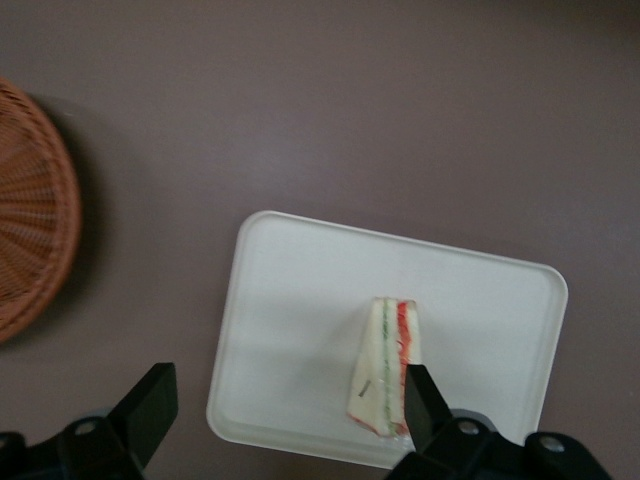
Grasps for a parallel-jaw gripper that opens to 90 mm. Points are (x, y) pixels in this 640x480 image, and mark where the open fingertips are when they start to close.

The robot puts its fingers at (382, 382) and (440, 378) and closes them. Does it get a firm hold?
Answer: No

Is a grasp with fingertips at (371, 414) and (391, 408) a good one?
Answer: No

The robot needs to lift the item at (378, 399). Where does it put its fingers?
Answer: [[359, 412], [404, 413]]

